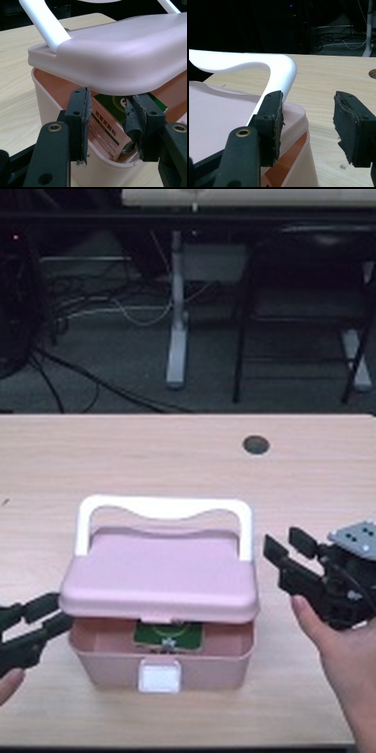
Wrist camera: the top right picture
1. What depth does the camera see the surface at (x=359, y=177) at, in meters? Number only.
0.249
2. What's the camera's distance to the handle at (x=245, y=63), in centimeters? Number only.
18.4
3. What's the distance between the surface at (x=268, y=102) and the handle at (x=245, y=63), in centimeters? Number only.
10.8
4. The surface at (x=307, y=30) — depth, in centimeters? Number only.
176.1
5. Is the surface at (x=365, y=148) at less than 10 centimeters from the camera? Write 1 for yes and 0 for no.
1
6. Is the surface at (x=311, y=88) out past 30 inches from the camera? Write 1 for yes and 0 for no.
0
